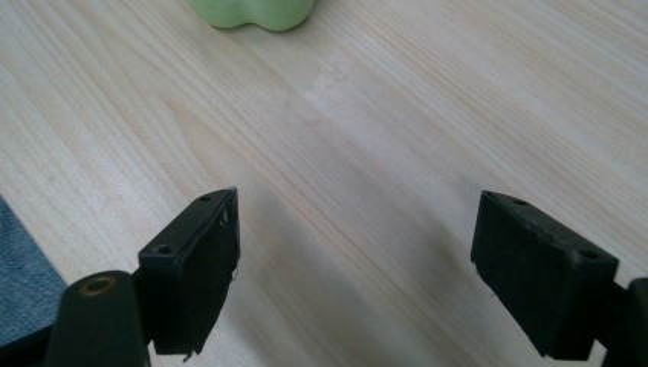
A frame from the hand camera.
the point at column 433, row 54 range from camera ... 13.3 cm.
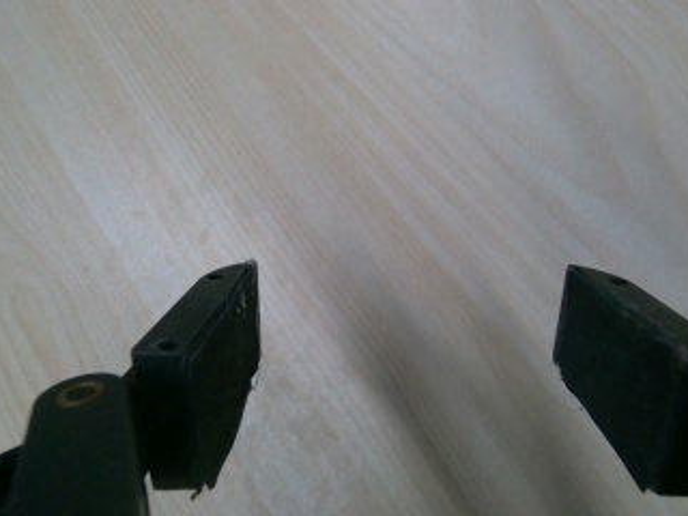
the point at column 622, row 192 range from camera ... 12.5 cm.
